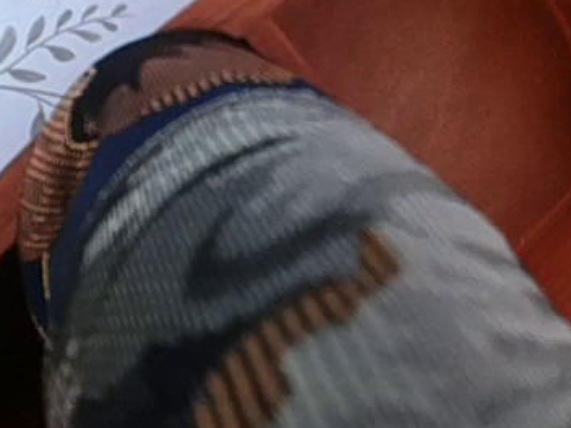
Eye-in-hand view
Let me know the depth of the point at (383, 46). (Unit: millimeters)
Roughly 109 mm.
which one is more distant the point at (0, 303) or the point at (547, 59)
The point at (547, 59) is further.
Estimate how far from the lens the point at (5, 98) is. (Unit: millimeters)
Its depth is about 94 mm.
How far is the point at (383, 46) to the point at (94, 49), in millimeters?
Around 57 mm.
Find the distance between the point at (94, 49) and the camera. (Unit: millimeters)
It's about 97 mm away.
